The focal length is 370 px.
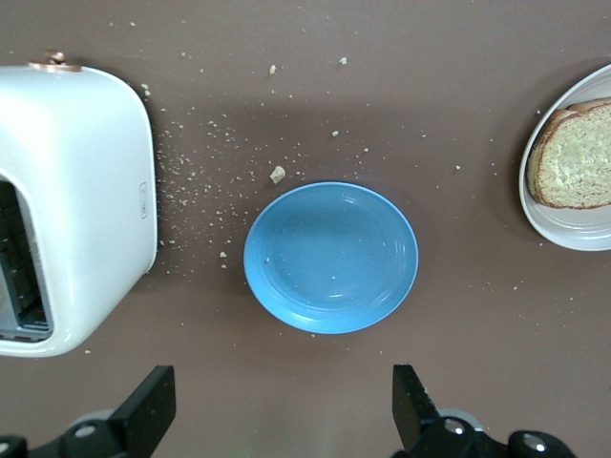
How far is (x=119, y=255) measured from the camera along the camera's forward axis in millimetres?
339

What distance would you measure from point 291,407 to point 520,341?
0.340 m

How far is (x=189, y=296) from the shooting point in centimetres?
47.4

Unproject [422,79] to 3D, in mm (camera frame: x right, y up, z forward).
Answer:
(110, 150, 358)

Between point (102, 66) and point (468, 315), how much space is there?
19.86 inches

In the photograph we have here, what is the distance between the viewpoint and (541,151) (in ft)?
1.180

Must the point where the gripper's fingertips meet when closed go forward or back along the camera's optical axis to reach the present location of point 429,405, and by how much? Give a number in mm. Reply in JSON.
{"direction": "back", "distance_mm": 48}

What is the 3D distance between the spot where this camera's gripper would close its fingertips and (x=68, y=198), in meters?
0.204

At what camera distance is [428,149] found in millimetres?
387

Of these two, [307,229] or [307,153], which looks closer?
[307,153]

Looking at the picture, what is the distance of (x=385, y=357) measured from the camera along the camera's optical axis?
51.2 centimetres

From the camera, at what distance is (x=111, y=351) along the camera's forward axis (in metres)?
0.517

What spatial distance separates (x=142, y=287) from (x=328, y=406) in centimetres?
32.2

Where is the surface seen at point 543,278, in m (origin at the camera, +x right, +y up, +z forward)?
(0.290, -0.056, 0.453)

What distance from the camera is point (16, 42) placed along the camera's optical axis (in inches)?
13.81

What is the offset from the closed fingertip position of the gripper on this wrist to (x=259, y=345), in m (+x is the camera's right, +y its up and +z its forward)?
(-0.058, -0.093, 0.343)

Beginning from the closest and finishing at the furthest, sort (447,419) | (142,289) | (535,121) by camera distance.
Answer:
(447,419)
(535,121)
(142,289)

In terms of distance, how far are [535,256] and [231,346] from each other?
15.96 inches

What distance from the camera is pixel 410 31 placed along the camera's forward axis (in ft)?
1.119

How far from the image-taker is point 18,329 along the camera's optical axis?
30.2cm

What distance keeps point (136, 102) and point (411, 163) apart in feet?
0.925

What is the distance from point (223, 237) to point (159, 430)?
31.2 cm

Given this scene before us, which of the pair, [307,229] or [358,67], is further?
[307,229]

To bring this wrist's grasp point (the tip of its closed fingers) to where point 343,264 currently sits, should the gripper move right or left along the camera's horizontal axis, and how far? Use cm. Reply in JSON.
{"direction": "right", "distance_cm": 5.1}

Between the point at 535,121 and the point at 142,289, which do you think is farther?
the point at 142,289

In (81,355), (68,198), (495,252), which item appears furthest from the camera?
(81,355)

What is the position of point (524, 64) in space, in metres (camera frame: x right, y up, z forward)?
(0.207, 0.162, 0.351)
